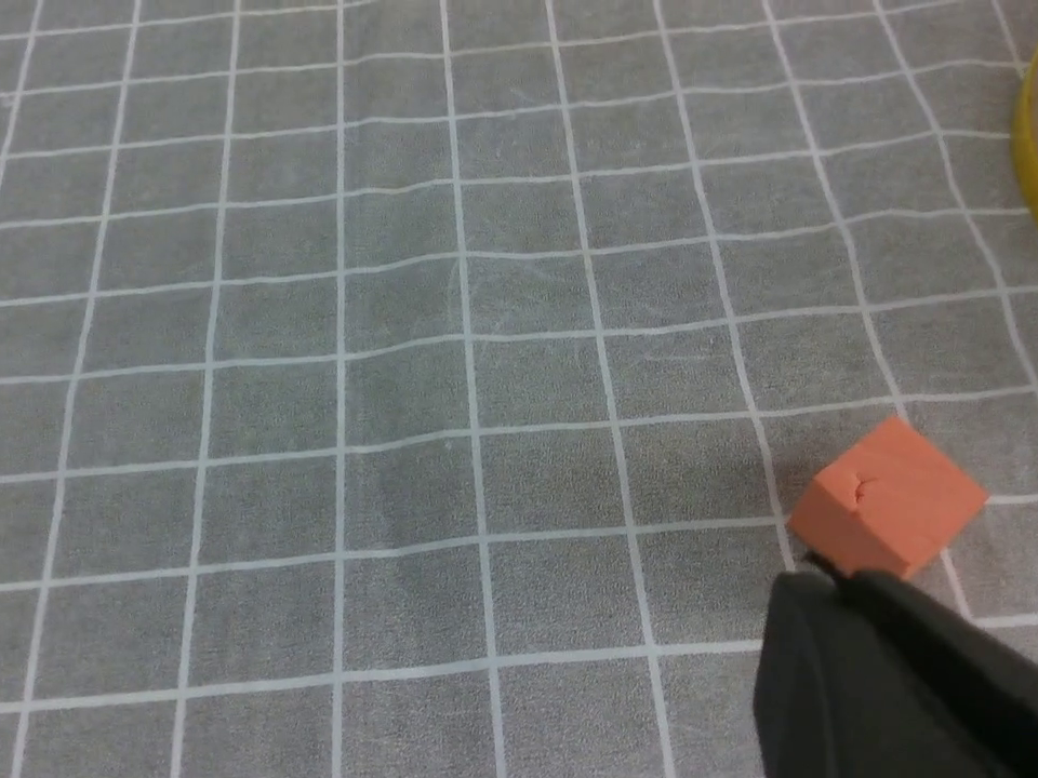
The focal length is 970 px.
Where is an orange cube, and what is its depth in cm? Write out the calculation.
Pixel: (887, 508)
Edge pixels: (834, 562), (937, 449)
Span in the image = sqrt((937 - 834)^2 + (562 - 449)^2) = 153 px
True span ≈ 4.4 cm
Distance = focal length * true span / span in the image = 970 * 4.4 / 153 = 27.9 cm
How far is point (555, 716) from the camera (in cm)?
28.3
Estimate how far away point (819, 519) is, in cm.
28.9
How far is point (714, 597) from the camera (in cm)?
29.9
